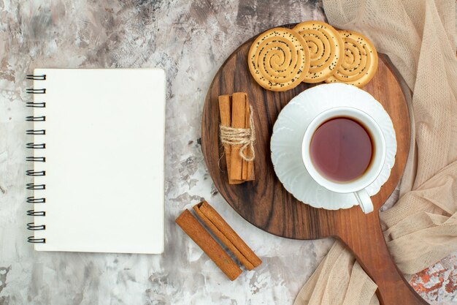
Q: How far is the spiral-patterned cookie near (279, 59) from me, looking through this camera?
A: about 78.9 cm
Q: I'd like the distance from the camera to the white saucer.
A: about 76.5 cm
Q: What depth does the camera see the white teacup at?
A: about 73.8 cm
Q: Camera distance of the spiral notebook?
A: about 85.4 cm
